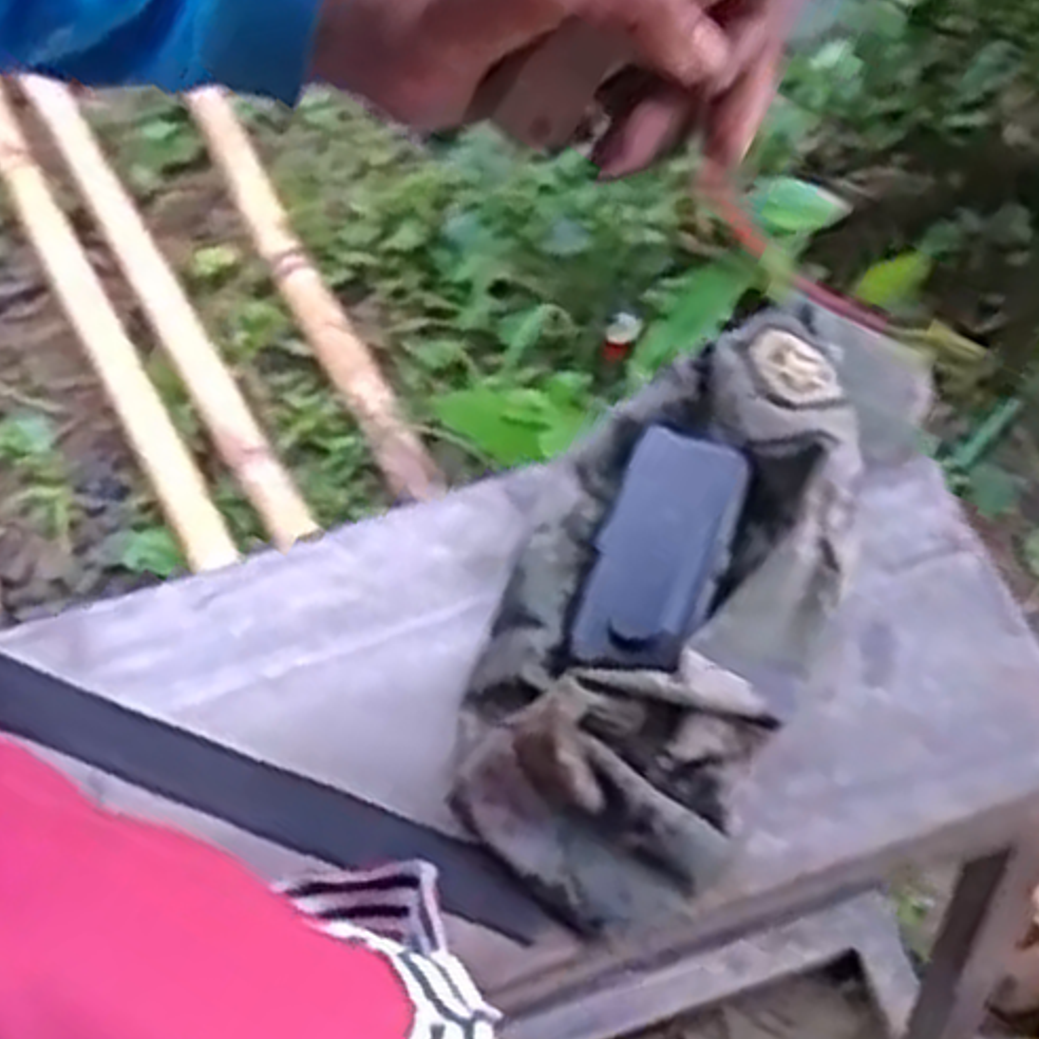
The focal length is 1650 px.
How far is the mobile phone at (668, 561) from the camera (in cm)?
62.2
